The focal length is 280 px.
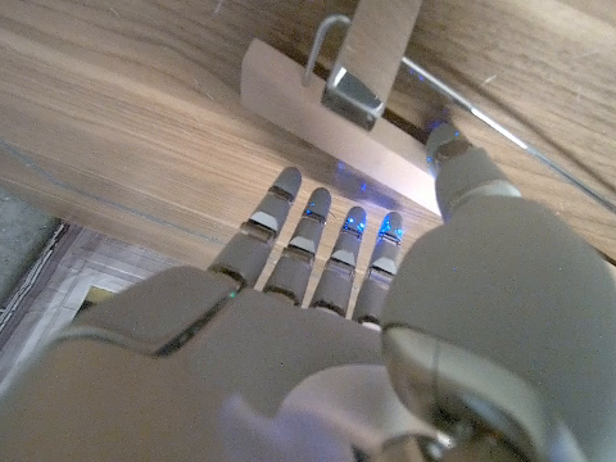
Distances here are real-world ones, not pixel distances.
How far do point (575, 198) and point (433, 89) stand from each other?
93 millimetres

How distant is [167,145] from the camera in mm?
241

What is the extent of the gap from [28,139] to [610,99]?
46.1 centimetres

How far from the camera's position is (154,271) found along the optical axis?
67.4 cm

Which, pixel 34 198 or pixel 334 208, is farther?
pixel 34 198

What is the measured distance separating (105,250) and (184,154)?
561mm

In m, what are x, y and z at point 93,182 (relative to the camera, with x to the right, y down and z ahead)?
(-0.255, -0.053, 0.392)

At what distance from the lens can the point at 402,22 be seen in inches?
3.55

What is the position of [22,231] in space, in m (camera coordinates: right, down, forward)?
(-0.577, 0.004, 0.686)

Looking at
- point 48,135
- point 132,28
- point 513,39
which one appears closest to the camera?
point 513,39

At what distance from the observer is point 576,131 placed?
10.1 cm

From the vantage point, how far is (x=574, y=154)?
10.9cm

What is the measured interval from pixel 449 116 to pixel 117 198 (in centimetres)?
42.5

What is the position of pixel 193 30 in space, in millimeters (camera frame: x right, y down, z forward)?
(-49, -82, 139)

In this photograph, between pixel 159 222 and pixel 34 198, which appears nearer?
pixel 159 222

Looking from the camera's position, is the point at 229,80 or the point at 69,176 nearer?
the point at 229,80

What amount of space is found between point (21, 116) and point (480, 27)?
1.199ft

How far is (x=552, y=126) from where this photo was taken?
4.08 inches

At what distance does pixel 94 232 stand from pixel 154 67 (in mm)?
650

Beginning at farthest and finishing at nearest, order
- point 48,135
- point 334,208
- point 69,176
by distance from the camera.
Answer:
point 69,176, point 48,135, point 334,208

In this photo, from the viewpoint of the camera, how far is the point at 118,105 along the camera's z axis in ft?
0.714

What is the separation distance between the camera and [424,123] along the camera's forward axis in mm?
126

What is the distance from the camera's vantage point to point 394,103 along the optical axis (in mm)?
123
